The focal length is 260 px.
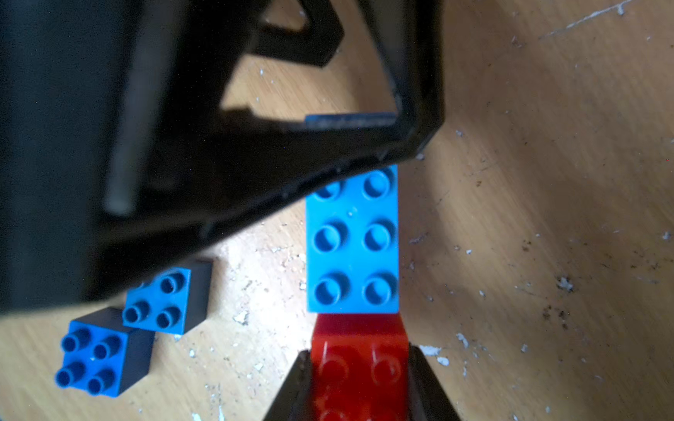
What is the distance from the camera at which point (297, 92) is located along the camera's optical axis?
14.7 centimetres

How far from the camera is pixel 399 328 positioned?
0.251 feet

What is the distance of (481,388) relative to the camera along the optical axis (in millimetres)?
135

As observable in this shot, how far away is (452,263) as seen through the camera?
13.8 cm

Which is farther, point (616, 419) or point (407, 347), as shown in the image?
point (616, 419)

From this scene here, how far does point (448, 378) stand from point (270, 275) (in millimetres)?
110

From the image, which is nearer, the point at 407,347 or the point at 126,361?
the point at 407,347

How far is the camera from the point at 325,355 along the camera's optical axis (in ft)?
0.240

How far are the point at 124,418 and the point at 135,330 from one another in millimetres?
59

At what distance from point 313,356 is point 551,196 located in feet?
0.469

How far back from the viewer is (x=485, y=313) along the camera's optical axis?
0.445 ft

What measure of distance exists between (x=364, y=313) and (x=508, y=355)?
0.108 m

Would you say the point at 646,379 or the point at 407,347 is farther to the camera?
the point at 646,379

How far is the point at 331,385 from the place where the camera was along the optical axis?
73mm

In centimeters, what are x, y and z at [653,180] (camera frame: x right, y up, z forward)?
(16.8, 1.5, 12.9)

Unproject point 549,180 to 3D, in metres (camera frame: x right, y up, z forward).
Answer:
(0.114, 0.015, 0.134)

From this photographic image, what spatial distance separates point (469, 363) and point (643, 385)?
91mm

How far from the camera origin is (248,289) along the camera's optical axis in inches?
5.83

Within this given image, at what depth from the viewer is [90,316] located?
145 mm

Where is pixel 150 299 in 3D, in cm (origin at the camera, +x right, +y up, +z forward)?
(-9.3, -4.2, 13.4)

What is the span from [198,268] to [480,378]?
0.161m
